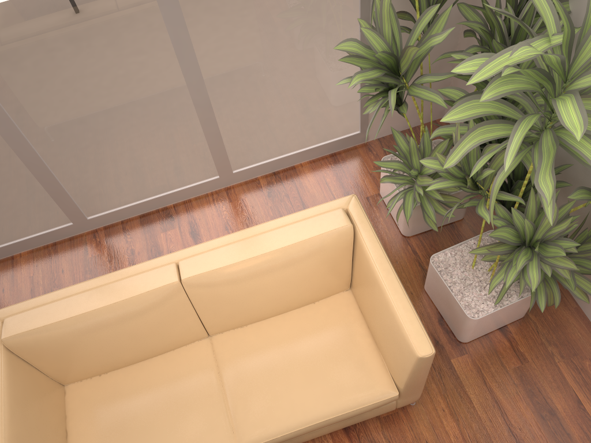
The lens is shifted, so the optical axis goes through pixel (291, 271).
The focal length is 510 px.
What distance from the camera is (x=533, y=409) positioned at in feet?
8.44

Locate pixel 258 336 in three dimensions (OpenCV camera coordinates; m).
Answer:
(-0.17, 0.32, 2.50)

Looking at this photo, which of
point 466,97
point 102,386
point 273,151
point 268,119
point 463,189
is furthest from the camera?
point 273,151

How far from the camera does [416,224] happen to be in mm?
3085

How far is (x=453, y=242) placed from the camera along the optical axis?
312 cm

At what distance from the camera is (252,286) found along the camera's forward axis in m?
2.32

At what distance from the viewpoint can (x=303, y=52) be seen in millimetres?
2872

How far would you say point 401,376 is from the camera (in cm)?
221

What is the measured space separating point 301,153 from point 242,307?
150 centimetres

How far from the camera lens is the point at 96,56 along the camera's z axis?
99.6 inches

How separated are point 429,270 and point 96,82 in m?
2.02

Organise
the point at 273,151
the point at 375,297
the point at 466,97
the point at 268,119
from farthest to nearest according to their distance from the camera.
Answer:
the point at 273,151, the point at 268,119, the point at 375,297, the point at 466,97

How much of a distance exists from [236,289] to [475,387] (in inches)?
53.8

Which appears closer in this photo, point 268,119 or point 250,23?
point 250,23

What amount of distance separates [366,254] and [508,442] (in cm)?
120

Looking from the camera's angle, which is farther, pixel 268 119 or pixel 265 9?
pixel 268 119

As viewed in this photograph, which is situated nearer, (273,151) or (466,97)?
(466,97)

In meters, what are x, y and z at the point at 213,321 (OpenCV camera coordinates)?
(-0.38, 0.24, 2.46)

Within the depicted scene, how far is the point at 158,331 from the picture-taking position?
7.77ft

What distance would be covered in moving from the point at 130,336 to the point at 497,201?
1939 mm

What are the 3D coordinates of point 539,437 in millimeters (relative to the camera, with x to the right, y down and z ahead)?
(1215, 818, 2501)

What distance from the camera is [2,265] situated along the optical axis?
3444mm

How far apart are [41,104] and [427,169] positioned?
79.0 inches
